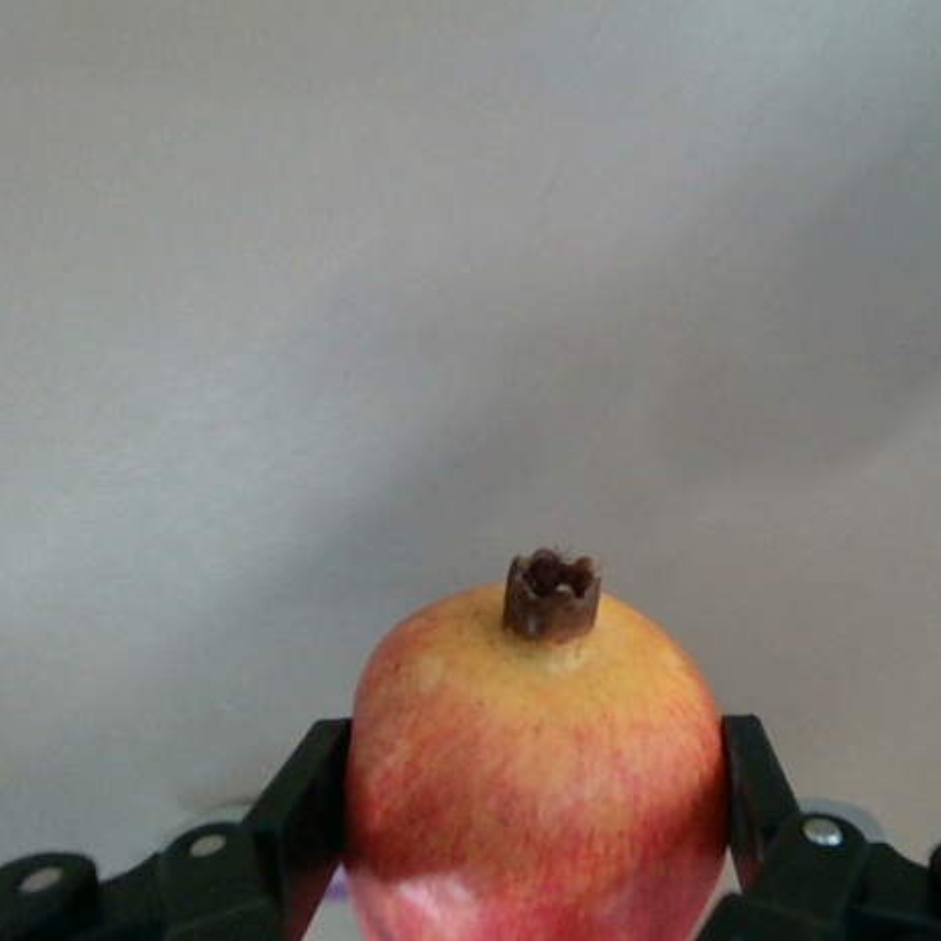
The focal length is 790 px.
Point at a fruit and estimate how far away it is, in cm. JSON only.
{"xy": [536, 797], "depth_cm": 12.1}
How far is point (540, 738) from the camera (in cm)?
12.6
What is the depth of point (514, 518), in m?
0.311
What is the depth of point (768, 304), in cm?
27.8
